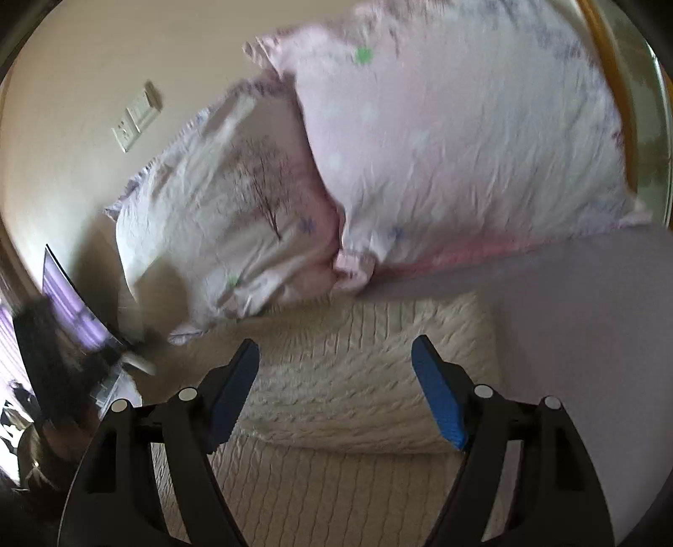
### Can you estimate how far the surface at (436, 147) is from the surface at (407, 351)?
Approx. 0.194 m

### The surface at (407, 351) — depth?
Approx. 0.231 m

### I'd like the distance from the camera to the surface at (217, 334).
Approx. 0.366 m

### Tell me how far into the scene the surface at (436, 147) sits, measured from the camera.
Approx. 0.210 m

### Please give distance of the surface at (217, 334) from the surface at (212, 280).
Approx. 0.086 m

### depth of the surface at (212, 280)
Approx. 0.350 m

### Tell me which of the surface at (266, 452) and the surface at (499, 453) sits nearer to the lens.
The surface at (499, 453)

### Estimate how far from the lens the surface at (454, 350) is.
Approx. 0.207 m

